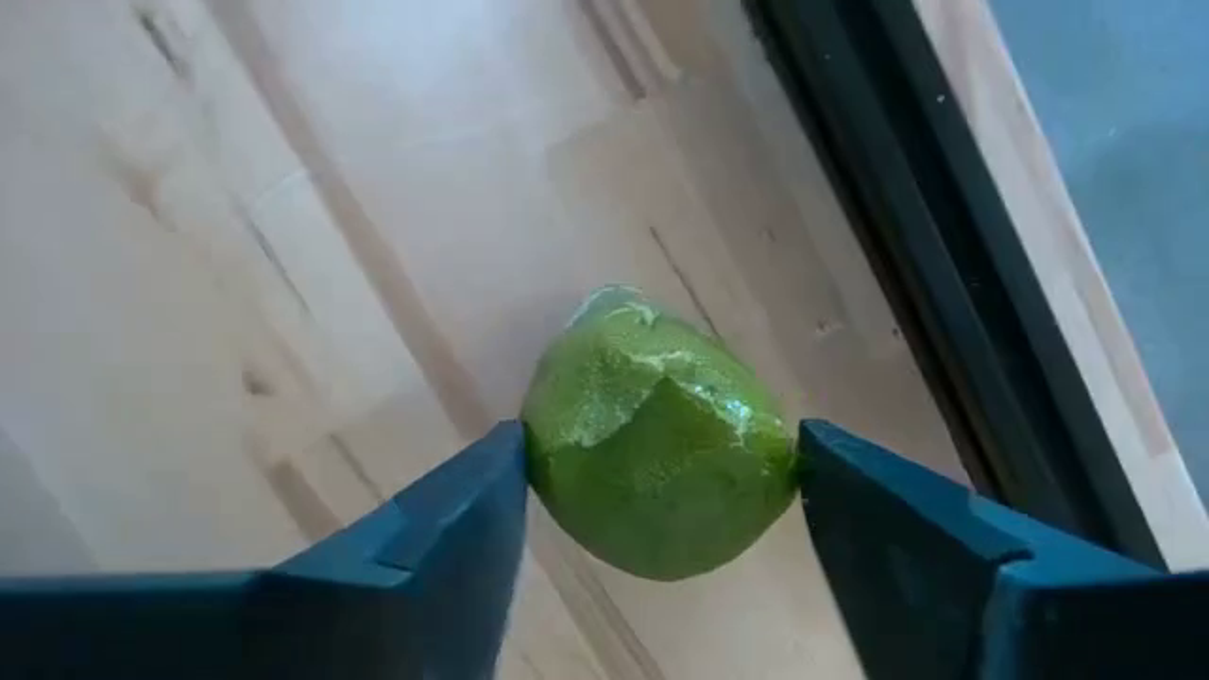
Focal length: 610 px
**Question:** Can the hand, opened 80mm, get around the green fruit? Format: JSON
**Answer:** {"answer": true}

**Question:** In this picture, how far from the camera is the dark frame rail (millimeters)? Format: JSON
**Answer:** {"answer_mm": 112}

